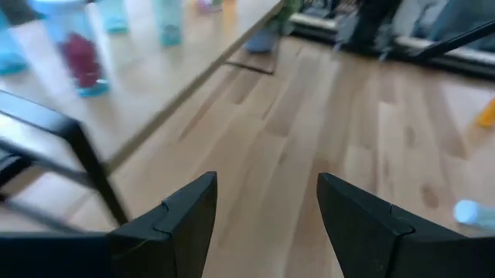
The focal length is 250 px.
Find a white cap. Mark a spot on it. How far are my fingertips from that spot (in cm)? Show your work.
Where the fingertips would meet: pixel (272, 184), depth ≈ 11.0 cm
White cap: pixel (466, 209), depth ≈ 28.5 cm
Ahead = object depth − fingertip depth = 28.5 − 11.0 = 17.5 cm
Right of the fingertips ≈ 24.0 cm
Down from the fingertips ≈ 6.0 cm
Total distance = √(ahead² + right² + down²) = √(17.5² + 24.0² + 6.0²) = 30.3 cm
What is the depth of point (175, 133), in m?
0.356
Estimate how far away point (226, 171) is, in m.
0.316
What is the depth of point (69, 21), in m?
0.146
